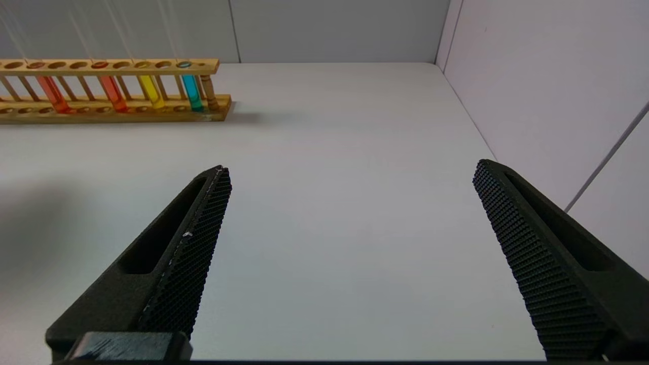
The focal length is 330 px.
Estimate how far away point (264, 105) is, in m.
0.580
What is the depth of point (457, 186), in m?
0.422
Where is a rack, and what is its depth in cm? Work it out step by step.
Pixel: (112, 113)
Opposite edges: (116, 59), (116, 123)
Apparent span = 123 - 59 = 64 px
Physical span ≈ 9.4 cm
Depth = focal length · physical span / apparent span = 330 · 9.4 / 64 = 48.5 cm
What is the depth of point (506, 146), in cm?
45.3
